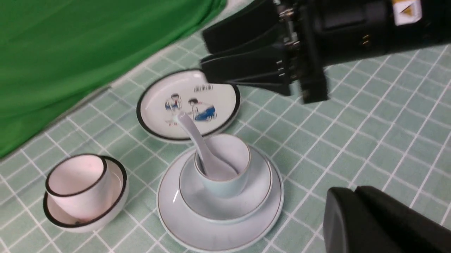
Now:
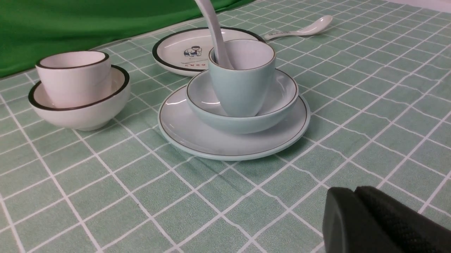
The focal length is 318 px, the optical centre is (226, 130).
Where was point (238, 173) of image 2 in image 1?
out of view
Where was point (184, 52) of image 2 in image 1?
[166, 105]
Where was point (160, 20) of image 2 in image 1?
[135, 59]
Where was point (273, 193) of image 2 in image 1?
out of view
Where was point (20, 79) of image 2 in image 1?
[20, 160]
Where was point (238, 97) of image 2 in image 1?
[223, 193]
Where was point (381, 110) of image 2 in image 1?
[342, 167]
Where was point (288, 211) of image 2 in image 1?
out of view
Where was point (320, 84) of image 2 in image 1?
[290, 137]
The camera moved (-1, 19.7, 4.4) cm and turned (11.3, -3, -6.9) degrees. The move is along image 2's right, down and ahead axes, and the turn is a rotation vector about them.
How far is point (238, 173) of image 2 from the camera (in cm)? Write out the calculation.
Same point in image 1: out of view, so can't triangulate
Estimated depth ≈ 32.2 cm
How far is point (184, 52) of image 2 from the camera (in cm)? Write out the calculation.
Same point in image 1: (166, 105)
Lens distortion: small
Without the rotation = (166, 105) rotated by (-11.3, 3, 6.9) degrees = (183, 162)
Parallax in y = 162 − 52 = 110 px
Pixels from centre = 162 − 130 = 32 px
Depth = (focal length × move down − pixels from centre × move ahead) / parallax = (318 × 19.7 − 32 × 4.4) / 110 = (6264.6 − 140.8) / 110 = 6123.8 / 110 = 55.7 cm
